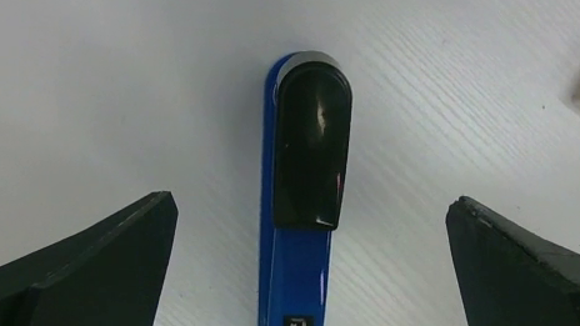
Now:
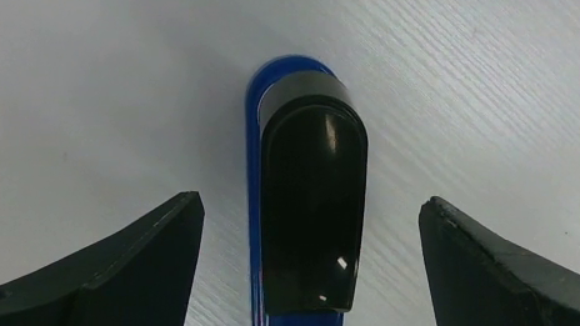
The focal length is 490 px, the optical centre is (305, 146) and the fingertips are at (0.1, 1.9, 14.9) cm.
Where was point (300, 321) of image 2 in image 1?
[295, 234]
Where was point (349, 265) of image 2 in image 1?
[334, 182]
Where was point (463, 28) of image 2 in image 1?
[434, 38]
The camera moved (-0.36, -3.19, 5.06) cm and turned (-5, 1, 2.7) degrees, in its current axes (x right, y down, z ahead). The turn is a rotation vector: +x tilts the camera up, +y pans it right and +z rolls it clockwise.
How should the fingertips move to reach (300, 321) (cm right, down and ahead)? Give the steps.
Match in image 1: (295, 234)
Lens distortion: small
With the camera's turn undone = (295, 234) rotated by (5, -1, -2.7) degrees = (290, 191)
Parallax in y = 191 - 321 = -130 px
Pixels from centre = 191 - 146 = 45 px
Depth = (focal length * move down - pixels from centre * move ahead) / parallax = (490 * (-3.19) - 45 * 5.06) / (-130) = (-1563.1 - 227.7) / (-130) = -1790.8 / (-130) = 13.8 cm
Right of the camera = (x - centre x) * depth / focal length = (300 - 305) * 13.8 / 490 = -0.1 cm
Down from the camera = (y - centre y) * depth / focal length = (321 - 146) * 13.8 / 490 = 4.9 cm
Offset = (right, down, depth) - fingertips = (-0.1, 4.9, 13.8) - (0.1, 1.9, 14.9) = (-0.2, 3.0, -1.1) cm
Between the fingers? maybe
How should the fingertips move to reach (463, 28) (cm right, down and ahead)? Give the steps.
Match in image 1: (434, 38)
Lens distortion: small
With the camera's turn undone = (434, 38) rotated by (5, -1, -2.7) degrees = (422, -13)
Parallax in x = 422 - 463 = -41 px
Pixels from centre = 422 - 305 = 117 px
Depth = (focal length * move right - pixels from centre * move ahead) / parallax = (490 * (-0.36) - 117 * 5.06) / (-41) = (-176.4 - 592.02) / (-41) = -768.42 / (-41) = 18.7 cm
Right of the camera = (x - centre x) * depth / focal length = (463 - 305) * 18.7 / 490 = 6.0 cm
Down from the camera = (y - centre y) * depth / focal length = (28 - 146) * 18.7 / 490 = -4.5 cm
Offset = (right, down, depth) - fingertips = (6.0, -4.5, 18.7) - (0.1, 1.9, 14.9) = (5.9, -6.4, 3.8) cm
Between the fingers? no
